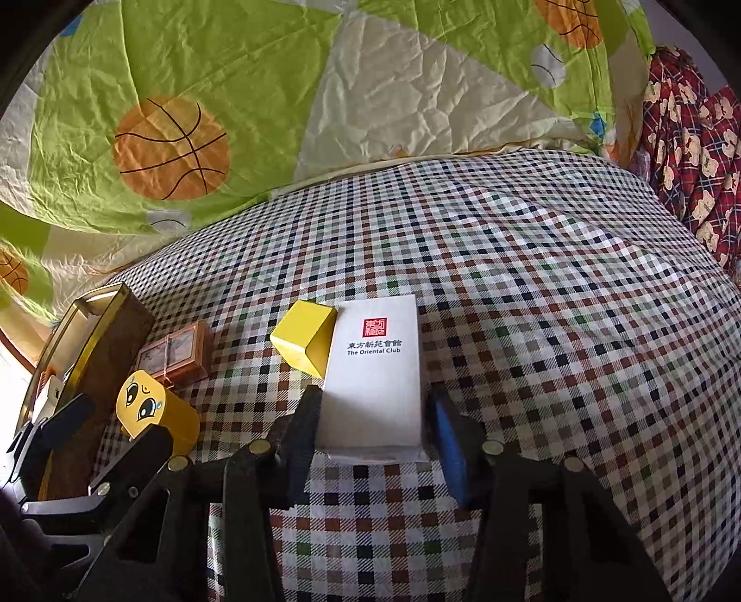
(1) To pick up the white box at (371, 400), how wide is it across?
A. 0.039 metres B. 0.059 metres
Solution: A
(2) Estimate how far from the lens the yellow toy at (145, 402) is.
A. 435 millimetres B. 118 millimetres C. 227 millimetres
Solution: B
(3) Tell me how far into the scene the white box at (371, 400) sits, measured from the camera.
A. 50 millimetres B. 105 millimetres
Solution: B
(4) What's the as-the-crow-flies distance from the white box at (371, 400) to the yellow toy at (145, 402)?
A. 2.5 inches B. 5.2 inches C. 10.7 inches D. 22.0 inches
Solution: B
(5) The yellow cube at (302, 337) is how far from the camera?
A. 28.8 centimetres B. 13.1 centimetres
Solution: B
